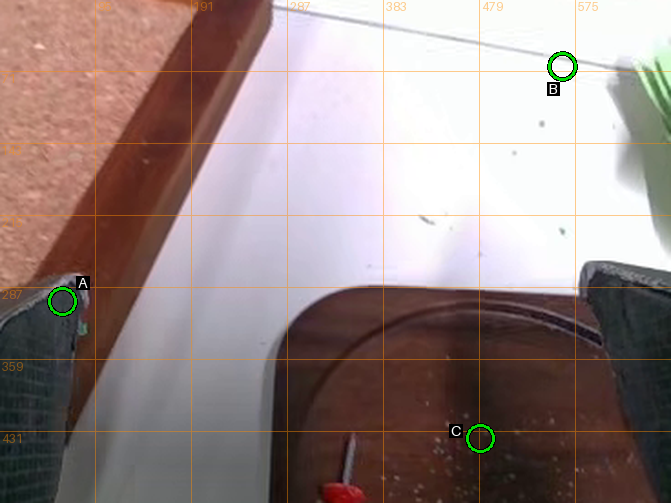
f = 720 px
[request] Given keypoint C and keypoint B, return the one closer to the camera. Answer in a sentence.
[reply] Of the two, keypoint C and keypoint B, the one nearest the camera is keypoint C.
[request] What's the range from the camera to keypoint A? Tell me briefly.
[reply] Keypoint A appears at a camera distance of 9 cm.
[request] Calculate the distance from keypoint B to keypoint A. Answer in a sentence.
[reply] The segment joining keypoint B and keypoint A has a length of 19 cm.
